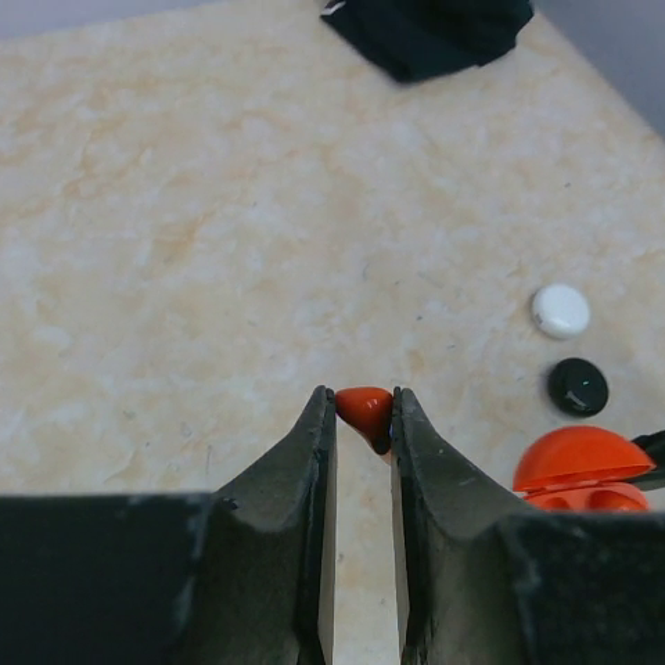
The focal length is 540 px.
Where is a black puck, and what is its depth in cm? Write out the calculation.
Position in the image: (577, 384)
Edges: (555, 365), (600, 410)
Span in the image = sqrt((600 - 555)^2 + (410 - 365)^2) = 64 px
Real span ≈ 4.8 cm
Depth = focal length * real span / span in the image = 540 * 4.8 / 64 = 40.5 cm
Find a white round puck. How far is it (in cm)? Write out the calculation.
Position in the image: (561, 315)
Edges: (532, 311), (589, 311)
Span in the image = 589 - 532 = 57 px
Real span ≈ 4.8 cm
Depth = focal length * real span / span in the image = 540 * 4.8 / 57 = 45.5 cm
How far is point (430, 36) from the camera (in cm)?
54.5
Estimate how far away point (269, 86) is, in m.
0.51
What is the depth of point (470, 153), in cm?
53.4
